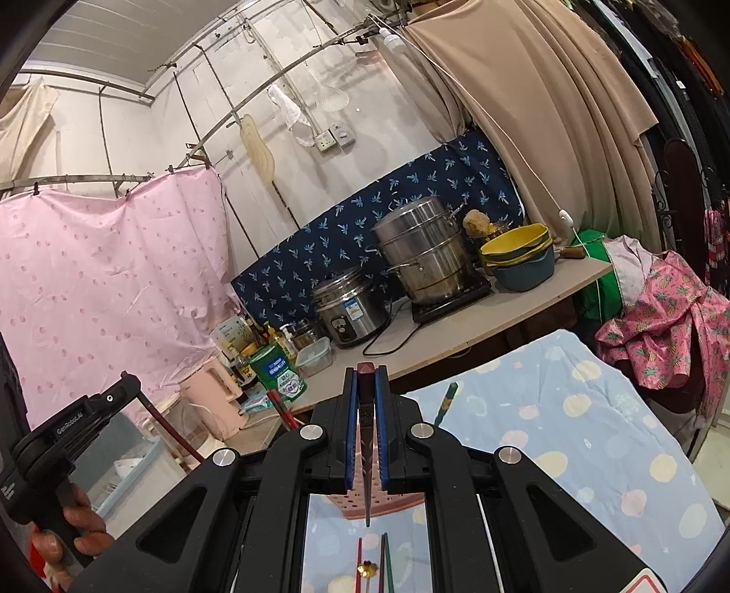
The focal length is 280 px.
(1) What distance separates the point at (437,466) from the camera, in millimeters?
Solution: 63
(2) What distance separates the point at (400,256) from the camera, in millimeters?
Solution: 870
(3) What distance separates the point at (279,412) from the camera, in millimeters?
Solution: 392
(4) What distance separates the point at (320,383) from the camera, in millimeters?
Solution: 926
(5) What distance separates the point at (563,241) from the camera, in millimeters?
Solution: 955
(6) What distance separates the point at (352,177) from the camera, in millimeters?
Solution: 1255
